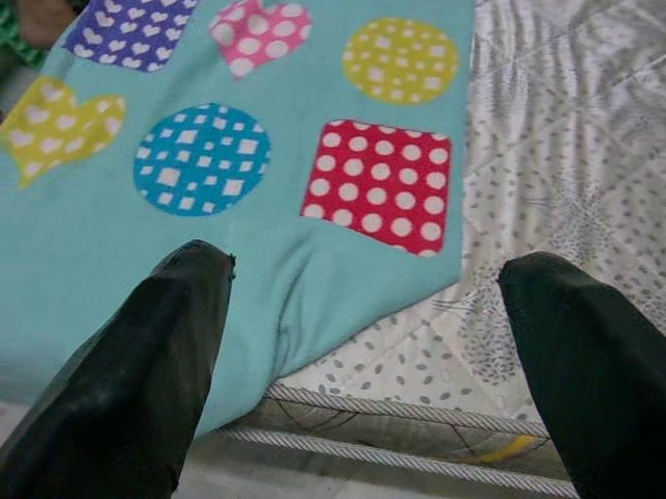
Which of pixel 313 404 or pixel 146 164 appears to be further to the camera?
pixel 146 164

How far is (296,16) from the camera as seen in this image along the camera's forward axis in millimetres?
515

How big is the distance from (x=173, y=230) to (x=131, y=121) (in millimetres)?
140

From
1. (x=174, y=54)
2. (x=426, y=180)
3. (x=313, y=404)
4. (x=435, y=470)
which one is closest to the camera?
(x=313, y=404)

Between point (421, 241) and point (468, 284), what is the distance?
0.056 meters

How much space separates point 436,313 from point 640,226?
0.228 meters

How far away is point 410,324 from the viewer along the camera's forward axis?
14.11 inches

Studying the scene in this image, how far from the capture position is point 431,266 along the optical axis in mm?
377

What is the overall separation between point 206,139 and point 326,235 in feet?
0.538

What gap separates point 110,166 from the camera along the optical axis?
412 mm

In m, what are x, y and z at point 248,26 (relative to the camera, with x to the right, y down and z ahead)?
(-0.099, -0.262, 0.504)

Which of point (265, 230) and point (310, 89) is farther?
point (310, 89)

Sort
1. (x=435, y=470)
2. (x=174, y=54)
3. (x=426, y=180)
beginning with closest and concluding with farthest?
(x=435, y=470) < (x=426, y=180) < (x=174, y=54)

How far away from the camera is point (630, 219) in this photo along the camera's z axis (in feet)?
1.356

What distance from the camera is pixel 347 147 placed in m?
0.435

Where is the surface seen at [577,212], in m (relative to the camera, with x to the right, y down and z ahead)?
(0.240, -0.034, 0.416)

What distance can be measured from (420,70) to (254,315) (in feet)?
1.107

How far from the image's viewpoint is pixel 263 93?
462mm

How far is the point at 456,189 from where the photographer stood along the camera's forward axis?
1.371ft

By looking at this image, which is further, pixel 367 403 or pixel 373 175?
pixel 373 175

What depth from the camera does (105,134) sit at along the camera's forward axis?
427 millimetres

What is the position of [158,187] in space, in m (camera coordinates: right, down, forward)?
(-0.165, -0.056, 0.404)

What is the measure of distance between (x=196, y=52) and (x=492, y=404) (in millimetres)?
469
